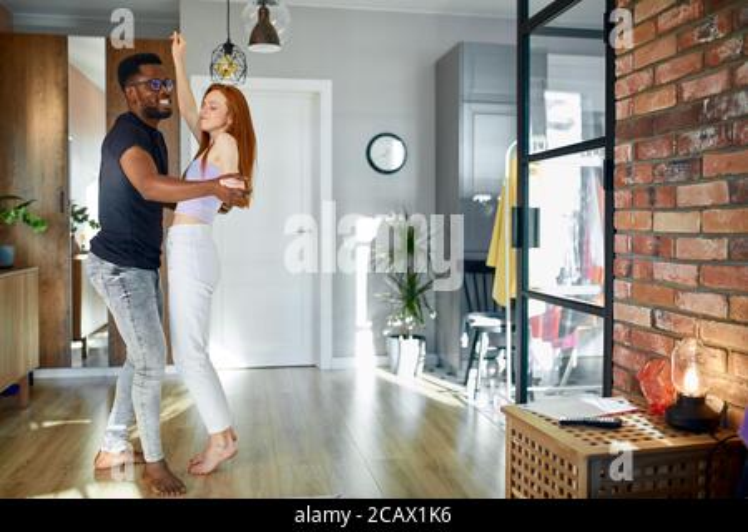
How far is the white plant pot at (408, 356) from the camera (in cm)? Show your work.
Endpoints: (412, 335), (412, 377)
Actual size ≈ 26.9 cm
Size in pixels = 377 - 335 = 42 px
Focal length ≈ 750 px
Depth = focal length × actual size / size in pixels = 750 × 26.9 / 42 = 480.4 cm
